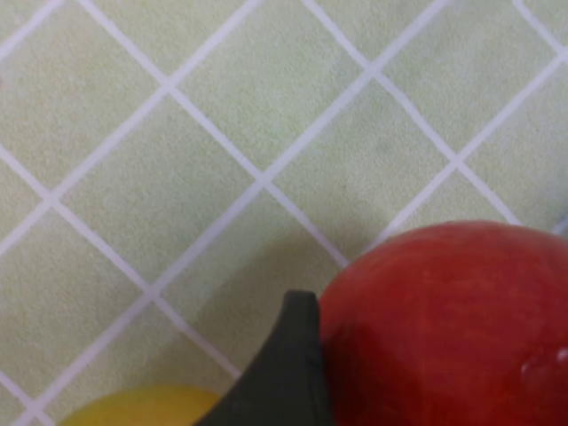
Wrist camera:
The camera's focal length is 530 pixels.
[request] From where this photo was taken, how far away is the spot at 495,202?
[reply] 178 mm
[request] What is the distance between the spot at 466,344 and the apple at pixel 453,327, measured point to point? It may not be in the frame, in which case answer "not visible".
[reply] 3 mm
[request] Range to the spot at 148,319?
[reply] 170 mm
